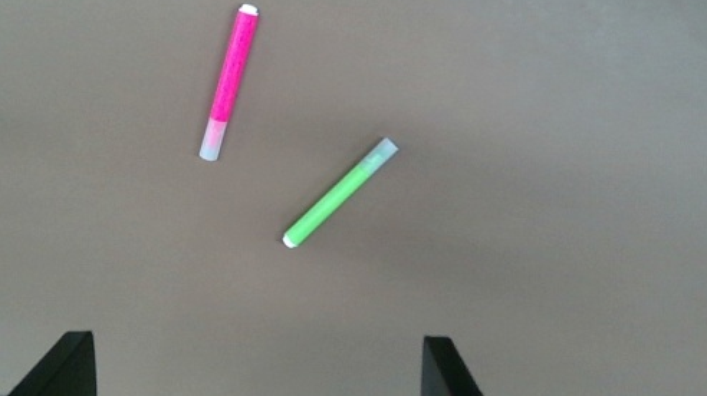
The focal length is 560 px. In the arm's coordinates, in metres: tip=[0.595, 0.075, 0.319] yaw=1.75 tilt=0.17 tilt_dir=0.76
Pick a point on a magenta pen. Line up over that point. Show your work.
Magenta pen: at (247, 16)
Where the gripper would land: (248, 121)
Offset right in the image ≈ 0.002 m
Offset up in the image ≈ 0.088 m
Image right, in the arm's axes = (cos(yaw), sin(yaw)) = (cos(1.75), sin(1.75)) = (-0.178, 0.984)
Image up, in the arm's axes = (-sin(yaw), cos(yaw)) = (-0.984, -0.178)
Move = offset right × image right + offset up × image up = 0.002 × (-0.178, 0.984) + 0.088 × (-0.984, -0.178) = (-0.087, -0.014) m
New position = tip + move = (0.595, 0.075) + (-0.087, -0.014) = (0.508, 0.061) m
Distance to move = √((-0.087)² + (-0.014)²) = 0.088 m
Lined up before moving (within 0.02 m)? 0.088 ≥ 0.02, so no
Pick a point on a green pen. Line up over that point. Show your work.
Green pen: at (385, 148)
Where the gripper would land: (248, 121)
Offset right in the image ≈ 0.119 m
Offset up in the image ≈ -0.027 m
Image right, in the arm's axes = (cos(yaw), sin(yaw)) = (cos(1.75), sin(1.75)) = (-0.178, 0.984)
Image up, in the arm's axes = (-sin(yaw), cos(yaw)) = (-0.984, -0.178)
Move = offset right × image right + offset up × image up = 0.119 × (-0.178, 0.984) + (-0.027) × (-0.984, -0.178) = (0.005, 0.122) m
New position = tip + move = (0.595, 0.075) + (0.005, 0.122) = (0.600, 0.197) m
Distance to move = √(0.005² + 0.122²) = 0.122 m
Lined up before moving (within 0.02 m)? 0.122 ≥ 0.02, so no
